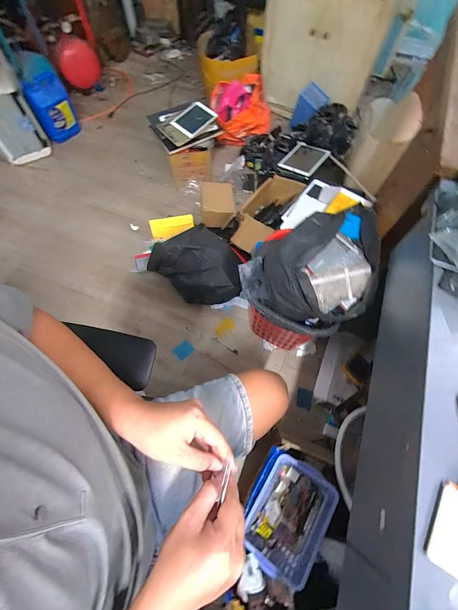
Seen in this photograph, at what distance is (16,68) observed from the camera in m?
1.318

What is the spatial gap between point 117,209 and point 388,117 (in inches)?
53.73

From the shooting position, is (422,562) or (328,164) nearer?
(422,562)

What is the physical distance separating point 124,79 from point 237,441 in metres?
2.371

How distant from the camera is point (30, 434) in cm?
23.0

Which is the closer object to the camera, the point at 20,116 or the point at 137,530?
the point at 137,530

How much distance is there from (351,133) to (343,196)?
763 millimetres

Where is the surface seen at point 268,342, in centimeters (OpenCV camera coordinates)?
(16.0, 15.1, 109.4)

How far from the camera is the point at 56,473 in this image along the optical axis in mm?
240

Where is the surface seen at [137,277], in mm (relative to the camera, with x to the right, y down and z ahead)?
(-410, -123, 1226)

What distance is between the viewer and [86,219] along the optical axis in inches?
53.37

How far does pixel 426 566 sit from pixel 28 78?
2118mm

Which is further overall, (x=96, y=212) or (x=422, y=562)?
(x=96, y=212)

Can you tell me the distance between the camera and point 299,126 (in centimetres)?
139.9

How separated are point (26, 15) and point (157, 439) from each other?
83.51 inches

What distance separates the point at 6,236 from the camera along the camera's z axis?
4.160 ft

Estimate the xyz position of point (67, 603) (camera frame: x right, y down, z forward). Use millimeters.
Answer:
(-130, 239, 219)

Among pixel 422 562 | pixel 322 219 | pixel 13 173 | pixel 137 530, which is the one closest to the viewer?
pixel 422 562

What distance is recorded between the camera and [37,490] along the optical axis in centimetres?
22.0

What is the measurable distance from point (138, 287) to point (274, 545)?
3.303 feet

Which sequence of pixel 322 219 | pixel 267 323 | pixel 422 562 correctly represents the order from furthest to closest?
pixel 267 323 > pixel 322 219 > pixel 422 562

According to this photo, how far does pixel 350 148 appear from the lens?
154.2 cm

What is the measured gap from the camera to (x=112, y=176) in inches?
57.67
